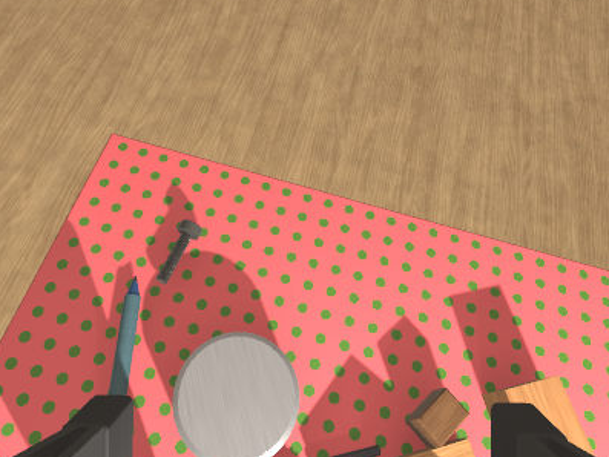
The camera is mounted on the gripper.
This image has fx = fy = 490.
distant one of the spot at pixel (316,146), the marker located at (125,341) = The spot at pixel (316,146).
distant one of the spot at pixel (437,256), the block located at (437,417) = The spot at pixel (437,256).
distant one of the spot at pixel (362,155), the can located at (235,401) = The spot at pixel (362,155).
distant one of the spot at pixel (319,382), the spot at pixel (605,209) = The spot at pixel (605,209).
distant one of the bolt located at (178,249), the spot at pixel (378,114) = The spot at pixel (378,114).
